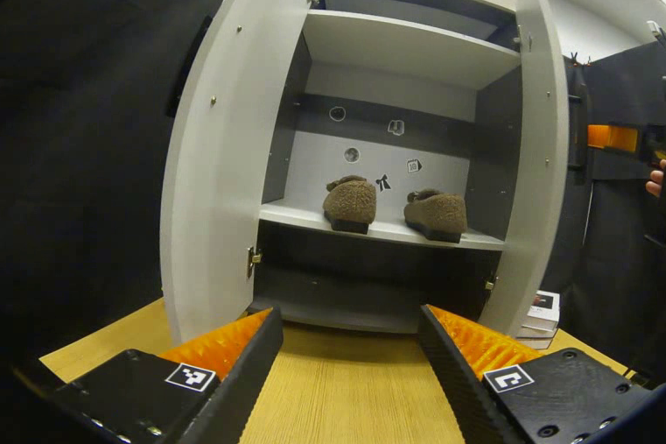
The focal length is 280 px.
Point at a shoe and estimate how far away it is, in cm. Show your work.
Location: (349, 201)
Edge pixels: (324, 200), (376, 206)
Size in the image = √((376 - 324)² + (206 - 200)²) = 52 px
Physical size ≈ 8.3 cm
Distance from the camera = focal length × physical size / size in the image = 280 × 8.3 / 52 = 44.7 cm
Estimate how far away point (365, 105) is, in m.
0.749
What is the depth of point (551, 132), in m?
0.389
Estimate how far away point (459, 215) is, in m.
0.432
